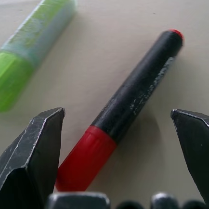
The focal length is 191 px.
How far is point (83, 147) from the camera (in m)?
0.10
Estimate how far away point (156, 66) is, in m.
0.12
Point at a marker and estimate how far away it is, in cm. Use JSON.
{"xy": [123, 108], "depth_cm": 10.6}
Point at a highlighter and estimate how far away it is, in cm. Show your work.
Pixel: (20, 50)
Edges: (10, 37), (40, 64)
Size in the image = √((40 − 10)² + (64 − 37)²) = 40 px
Actual size ≈ 2.6 cm
Depth = focal length × actual size / size in the image = 191 × 2.6 / 40 = 12.4 cm
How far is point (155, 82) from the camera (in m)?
0.12
